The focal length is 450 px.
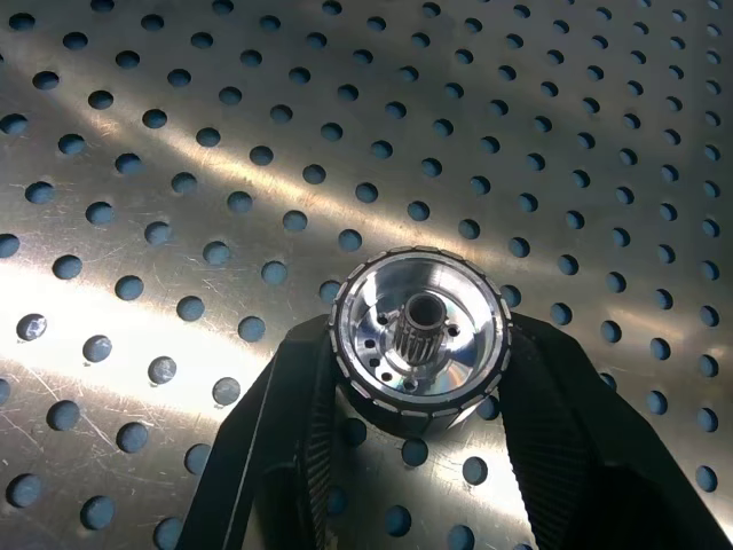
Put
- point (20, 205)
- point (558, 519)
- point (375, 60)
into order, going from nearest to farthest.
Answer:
point (558, 519), point (20, 205), point (375, 60)

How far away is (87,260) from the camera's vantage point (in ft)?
0.373

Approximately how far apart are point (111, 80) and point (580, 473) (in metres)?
0.152

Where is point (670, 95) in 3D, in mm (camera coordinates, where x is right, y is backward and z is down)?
(124, -181, -72)

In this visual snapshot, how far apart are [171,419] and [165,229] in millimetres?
49

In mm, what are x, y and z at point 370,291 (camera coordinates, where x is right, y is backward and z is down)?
(2, -91, 3)

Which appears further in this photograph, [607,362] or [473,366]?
[607,362]

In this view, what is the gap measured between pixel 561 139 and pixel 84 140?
0.153m

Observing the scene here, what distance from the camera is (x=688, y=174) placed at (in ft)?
0.550

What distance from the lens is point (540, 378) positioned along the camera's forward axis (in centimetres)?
7.4

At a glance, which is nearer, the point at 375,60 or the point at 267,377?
the point at 267,377

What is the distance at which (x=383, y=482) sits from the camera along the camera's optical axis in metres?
0.109

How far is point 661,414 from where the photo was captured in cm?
13.1

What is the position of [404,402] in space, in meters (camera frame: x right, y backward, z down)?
(0.008, -0.081, 0.023)

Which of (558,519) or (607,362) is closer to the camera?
(558,519)

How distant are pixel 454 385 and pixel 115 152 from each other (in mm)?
110

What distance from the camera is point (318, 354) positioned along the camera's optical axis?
0.080 m

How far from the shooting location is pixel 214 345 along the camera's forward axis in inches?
4.42

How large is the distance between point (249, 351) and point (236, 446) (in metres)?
0.053

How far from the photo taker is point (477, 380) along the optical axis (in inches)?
3.26

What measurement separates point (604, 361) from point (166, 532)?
4.84 inches

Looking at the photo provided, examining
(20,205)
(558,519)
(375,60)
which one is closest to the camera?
(558,519)

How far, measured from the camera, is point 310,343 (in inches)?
3.29
